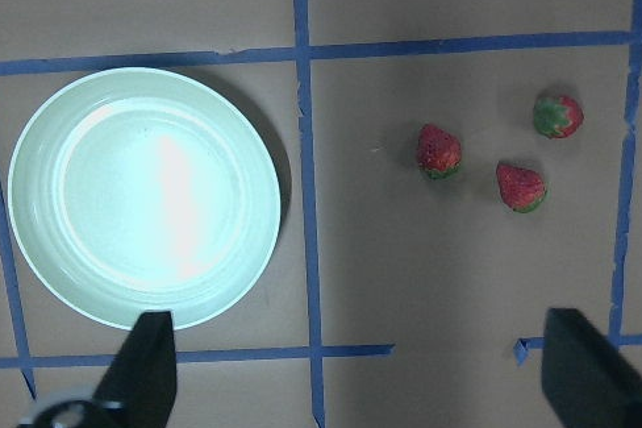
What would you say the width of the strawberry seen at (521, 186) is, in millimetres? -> 33
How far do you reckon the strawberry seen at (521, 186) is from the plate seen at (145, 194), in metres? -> 0.274
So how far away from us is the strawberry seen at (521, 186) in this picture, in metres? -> 0.437
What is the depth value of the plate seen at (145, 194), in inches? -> 18.1
